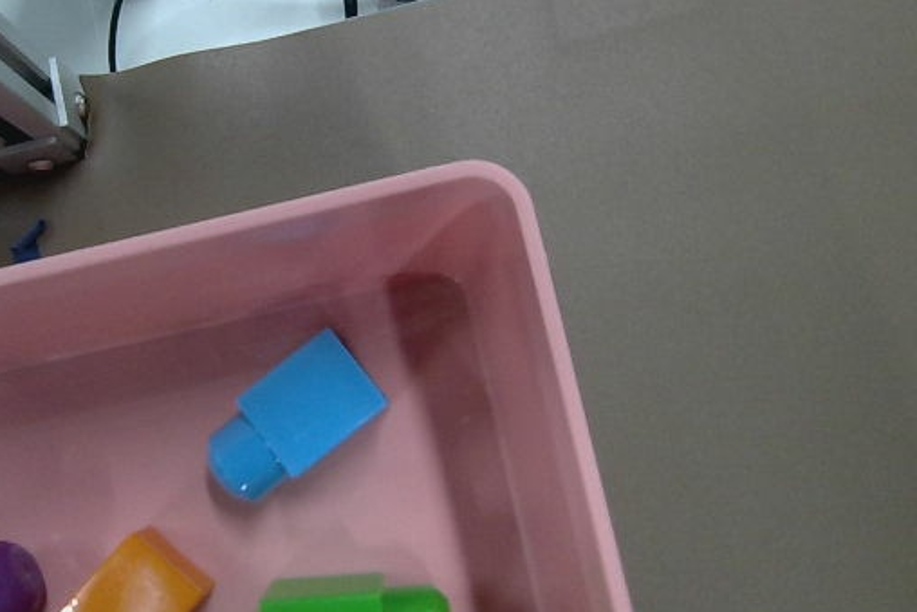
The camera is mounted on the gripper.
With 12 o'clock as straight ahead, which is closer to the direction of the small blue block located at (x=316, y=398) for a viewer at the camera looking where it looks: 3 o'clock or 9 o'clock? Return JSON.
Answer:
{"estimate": "9 o'clock"}
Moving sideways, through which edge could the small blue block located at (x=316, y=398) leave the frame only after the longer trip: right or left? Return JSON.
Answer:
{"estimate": "right"}
